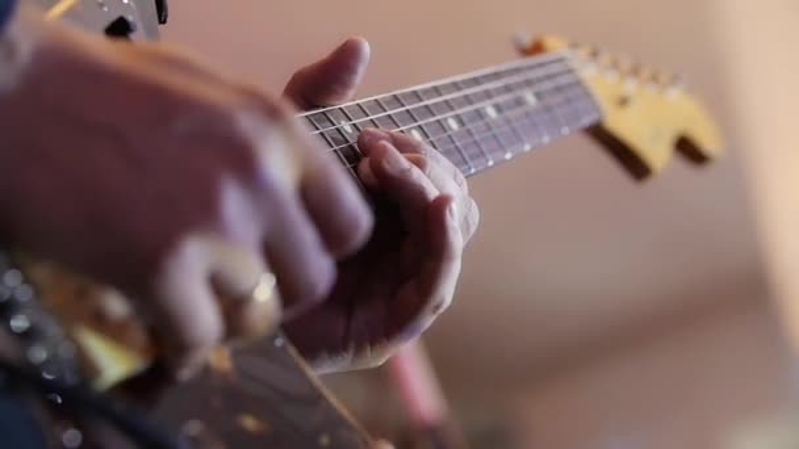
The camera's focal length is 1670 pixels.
From the camera, how far is the headstock located at <639, 109>? Use feet.

4 feet.

teleop here, will the headstock located at <639, 109> fit between the pads at 0.2 feet open?

No.

